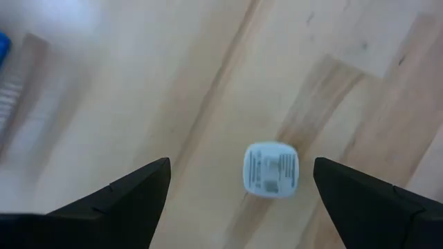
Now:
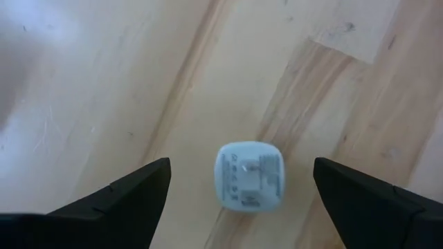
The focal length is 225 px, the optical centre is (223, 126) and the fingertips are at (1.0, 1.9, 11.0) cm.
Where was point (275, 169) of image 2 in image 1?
[292, 165]
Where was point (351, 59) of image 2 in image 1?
[364, 74]
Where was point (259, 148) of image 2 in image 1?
[279, 148]
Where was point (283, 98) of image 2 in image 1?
[302, 105]
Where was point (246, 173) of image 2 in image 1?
[268, 168]
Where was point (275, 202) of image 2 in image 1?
[291, 191]
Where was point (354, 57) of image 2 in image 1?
[367, 73]
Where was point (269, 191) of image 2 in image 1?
[286, 182]
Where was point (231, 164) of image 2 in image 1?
[256, 159]
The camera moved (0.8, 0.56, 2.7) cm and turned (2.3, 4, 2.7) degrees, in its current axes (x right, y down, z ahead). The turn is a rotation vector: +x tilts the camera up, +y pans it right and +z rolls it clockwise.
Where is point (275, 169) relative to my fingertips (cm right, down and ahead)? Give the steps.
Match in image 1: (292, 165)
Lens distortion: small
Without the rotation = (292, 165) rotated by (-2.3, -4, -2.7) degrees = (278, 171)
Parallax in x = 278 - 275 = 3 px, too small to triangulate
Depth by eye ≈ 9.2 cm
Right of the camera = (x - centre x) · depth / focal length = (275 - 223) · 9.2 / 225 = 2.1 cm
Down from the camera = (y - centre y) · depth / focal length = (169 - 126) · 9.2 / 225 = 1.8 cm
Offset = (right, down, depth) - fingertips = (2.1, 1.8, 9.2) - (1.0, 1.9, 11.0) = (1.1, -0.1, -1.8) cm
Between the fingers? yes
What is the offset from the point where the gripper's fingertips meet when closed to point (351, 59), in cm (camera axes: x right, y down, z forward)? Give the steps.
Match in image 1: (364, 74)
Lens distortion: small
Without the rotation = (364, 74) rotated by (-2.3, -4, -2.7) degrees = (340, 79)
Parallax in y = 79 - 59 = 20 px
Pixels from centre = 79 - 126 = -47 px
Depth = (focal length · move down - pixels from centre · move ahead) / parallax = (225 · 0.56 - (-47) · 2.7) / 20 = (126 - (-126.9)) / 20 = 252.9 / 20 = 12.6 cm
Right of the camera = (x - centre x) · depth / focal length = (351 - 223) · 12.6 / 225 = 7.2 cm
Down from the camera = (y - centre y) · depth / focal length = (59 - 126) · 12.6 / 225 = -3.8 cm
Offset = (right, down, depth) - fingertips = (7.2, -3.8, 12.6) - (1.0, 1.9, 11.0) = (6.2, -5.7, 1.6) cm
Between the fingers? no
